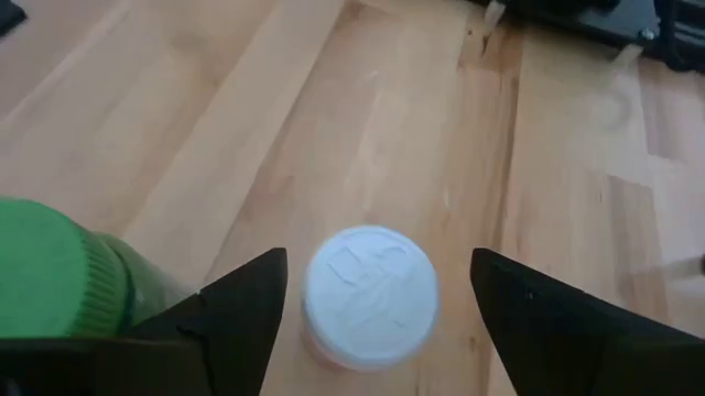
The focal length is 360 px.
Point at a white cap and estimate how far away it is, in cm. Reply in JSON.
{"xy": [370, 289], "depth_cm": 9.6}
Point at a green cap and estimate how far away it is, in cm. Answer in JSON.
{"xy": [62, 271], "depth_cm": 7.3}
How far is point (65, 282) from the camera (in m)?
0.072
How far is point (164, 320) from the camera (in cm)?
6.2
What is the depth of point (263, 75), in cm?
22.7
